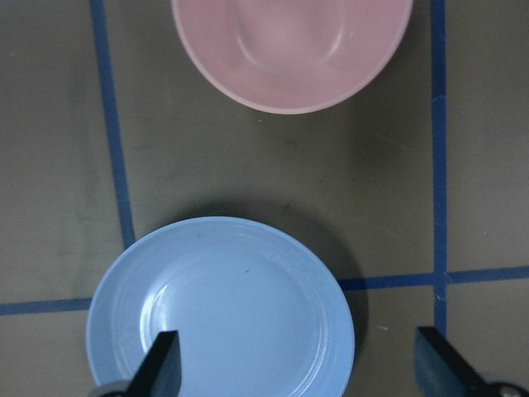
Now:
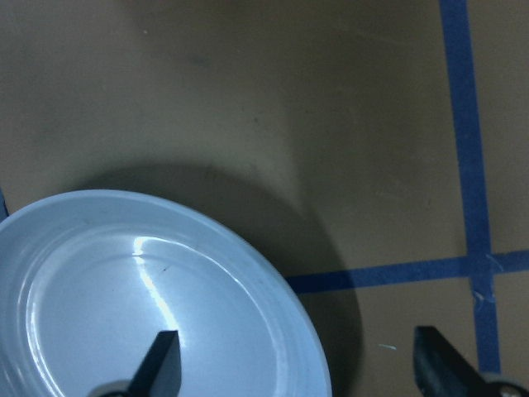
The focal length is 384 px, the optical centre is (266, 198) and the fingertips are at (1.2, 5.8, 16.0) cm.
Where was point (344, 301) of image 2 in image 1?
[359, 297]
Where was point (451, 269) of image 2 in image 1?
[423, 280]
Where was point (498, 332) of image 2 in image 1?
[446, 319]
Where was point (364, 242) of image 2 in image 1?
[375, 261]
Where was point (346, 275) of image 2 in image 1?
[363, 281]
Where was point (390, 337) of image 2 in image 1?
[384, 321]
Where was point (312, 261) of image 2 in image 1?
[344, 271]
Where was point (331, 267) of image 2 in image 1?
[354, 276]
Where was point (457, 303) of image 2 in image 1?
[425, 301]
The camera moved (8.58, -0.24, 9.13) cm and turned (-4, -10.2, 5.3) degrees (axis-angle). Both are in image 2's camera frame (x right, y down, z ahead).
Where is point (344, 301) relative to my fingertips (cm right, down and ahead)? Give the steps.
Match in image 1: (359, 297)
Lens distortion: small
Without the rotation = (359, 297) rotated by (4, 10.2, -5.3) degrees = (442, 262)
Parallax in x = 442 - 344 = 98 px
Pixels from centre = 442 - 266 = 176 px
Depth = (focal length * move right - pixels from centre * move ahead) / parallax = (384 * 8.58 - 176 * 9.13) / 98 = (3294.72 - 1606.88) / 98 = 1687.84 / 98 = 17.2 cm
Right of the camera = (x - centre x) * depth / focal length = (344 - 266) * 17.2 / 384 = 3.5 cm
Down from the camera = (y - centre y) * depth / focal length = (301 - 198) * 17.2 / 384 = 4.6 cm
From the fingertips = (right, down, depth) - fingertips = (3.5, 4.6, 17.2) - (1.2, 5.8, 16.0) = (2.3, -1.2, 1.2) cm
Between the fingers? maybe
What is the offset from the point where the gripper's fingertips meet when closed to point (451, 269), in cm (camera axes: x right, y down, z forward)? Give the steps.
Match in image 1: (423, 280)
Lens distortion: small
Without the rotation = (423, 280) rotated by (4, 10.2, -5.3) degrees = (514, 240)
Parallax in x = 514 - 451 = 63 px
Pixels from centre = 514 - 266 = 248 px
Depth = (focal length * move right - pixels from centre * move ahead) / parallax = (384 * 8.58 - 248 * 9.13) / 63 = (3294.72 - 2264.24) / 63 = 1030.48 / 63 = 16.4 cm
Right of the camera = (x - centre x) * depth / focal length = (451 - 266) * 16.4 / 384 = 7.9 cm
Down from the camera = (y - centre y) * depth / focal length = (269 - 198) * 16.4 / 384 = 3.0 cm
From the fingertips = (right, down, depth) - fingertips = (7.9, 3.0, 16.4) - (1.2, 5.8, 16.0) = (6.7, -2.8, 0.4) cm
Between the fingers? no
